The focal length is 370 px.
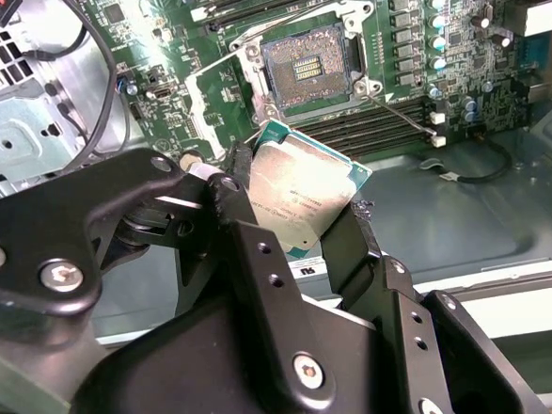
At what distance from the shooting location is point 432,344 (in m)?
0.09

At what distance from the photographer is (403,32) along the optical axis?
0.26m

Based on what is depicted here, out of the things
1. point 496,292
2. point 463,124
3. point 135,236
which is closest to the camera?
point 135,236

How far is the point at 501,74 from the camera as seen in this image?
0.917ft

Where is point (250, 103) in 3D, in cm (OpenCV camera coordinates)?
(-2.0, -8.2, 29.3)

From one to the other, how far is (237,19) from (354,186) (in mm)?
175

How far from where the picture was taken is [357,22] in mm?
257

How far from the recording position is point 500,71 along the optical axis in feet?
0.91

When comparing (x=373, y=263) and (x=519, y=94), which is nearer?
(x=373, y=263)

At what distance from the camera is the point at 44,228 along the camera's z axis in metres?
0.07

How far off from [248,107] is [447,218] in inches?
6.60

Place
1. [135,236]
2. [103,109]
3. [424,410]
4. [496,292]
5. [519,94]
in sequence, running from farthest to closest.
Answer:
[519,94]
[103,109]
[496,292]
[135,236]
[424,410]

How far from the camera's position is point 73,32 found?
27.2 cm

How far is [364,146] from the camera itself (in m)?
0.31

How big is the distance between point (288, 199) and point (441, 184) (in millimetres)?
179

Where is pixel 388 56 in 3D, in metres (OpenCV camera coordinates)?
(0.082, -0.109, 0.272)

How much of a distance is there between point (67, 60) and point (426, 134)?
11.41 inches

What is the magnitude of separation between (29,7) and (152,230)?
26.0cm

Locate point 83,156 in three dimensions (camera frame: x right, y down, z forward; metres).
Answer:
(-0.127, -0.033, 0.242)

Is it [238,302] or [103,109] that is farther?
[103,109]

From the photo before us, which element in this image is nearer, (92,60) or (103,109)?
(103,109)

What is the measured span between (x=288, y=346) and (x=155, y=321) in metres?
0.18

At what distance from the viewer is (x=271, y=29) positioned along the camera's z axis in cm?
26.0
